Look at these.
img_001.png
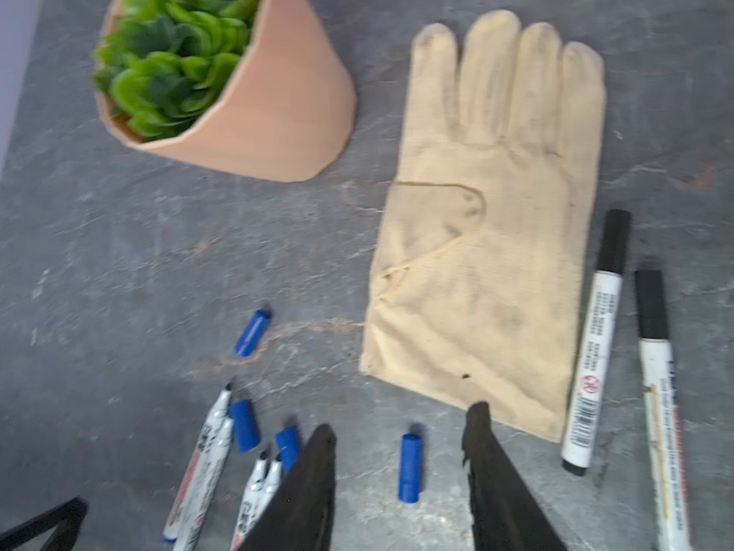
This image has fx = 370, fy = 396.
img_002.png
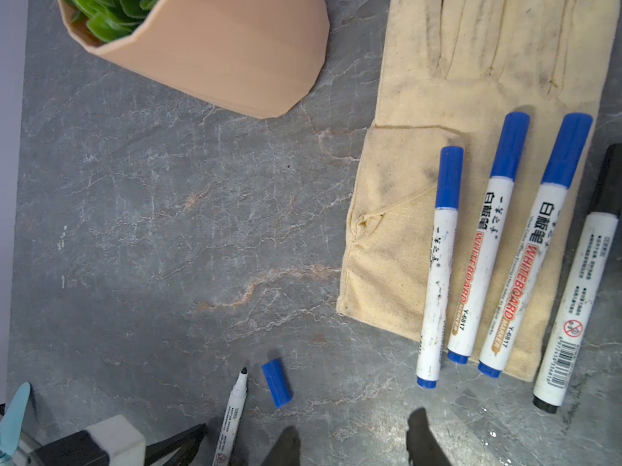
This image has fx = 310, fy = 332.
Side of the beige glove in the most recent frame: right.
